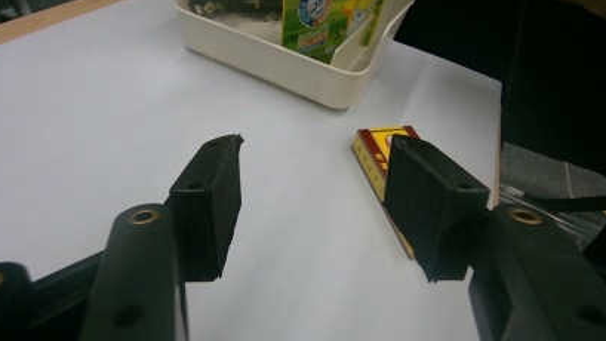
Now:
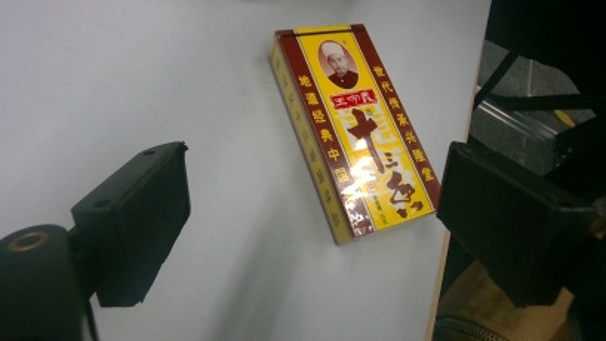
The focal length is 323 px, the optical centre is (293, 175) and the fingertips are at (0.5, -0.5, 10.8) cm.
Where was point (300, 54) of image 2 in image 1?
[374, 141]
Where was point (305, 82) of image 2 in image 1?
[379, 157]
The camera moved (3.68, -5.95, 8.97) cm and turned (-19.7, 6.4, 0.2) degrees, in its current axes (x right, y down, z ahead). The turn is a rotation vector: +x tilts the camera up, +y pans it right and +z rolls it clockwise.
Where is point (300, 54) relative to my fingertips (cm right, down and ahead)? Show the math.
In image 1: (374, 141)
Lens distortion: small
With the camera's turn undone = (374, 141) rotated by (19.7, -6.4, -0.2) degrees = (342, 21)
Shift in x = 342 - 300 = 42 px
Pixels from centre = 342 - 293 = 49 px
Depth = (focal length × move right - pixels from centre × move ahead) / shift = (323 × 3.68 - 49 × 8.97) / 42 = (1188.64 - 439.53) / 42 = 749.11 / 42 = 17.8 cm
Right of the camera = (x - centre x) × depth / focal length = (300 - 293) × 17.8 / 323 = 0.4 cm
Down from the camera = (y - centre y) × depth / focal length = (54 - 175) × 17.8 / 323 = -6.7 cm
Offset = (right, down, depth) - fingertips = (0.4, -6.7, 17.8) - (0.5, -0.5, 10.8) = (-0.1, -6.2, 7.0) cm
Would closing now pinch that exact spot? no
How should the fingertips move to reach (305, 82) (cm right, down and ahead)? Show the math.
In image 1: (379, 157)
Lens distortion: small
With the camera's turn undone = (379, 157) rotated by (19.7, -6.4, -0.2) degrees = (346, 40)
Shift in y = 40 - 82 = -42 px
Pixels from centre = 40 - 175 = -135 px
Depth = (focal length × move down - pixels from centre × move ahead) / shift = (323 × (-5.95) - (-135) × 8.97) / (-42) = (-1921.85 - (-1210.95)) / (-42) = -710.9 / (-42) = 16.9 cm
Right of the camera = (x - centre x) × depth / focal length = (305 - 293) × 16.9 / 323 = 0.6 cm
Down from the camera = (y - centre y) × depth / focal length = (82 - 175) × 16.9 / 323 = -4.9 cm
Offset = (right, down, depth) - fingertips = (0.6, -4.9, 16.9) - (0.5, -0.5, 10.8) = (0.1, -4.4, 6.1) cm
Would closing now pinch that exact spot? no
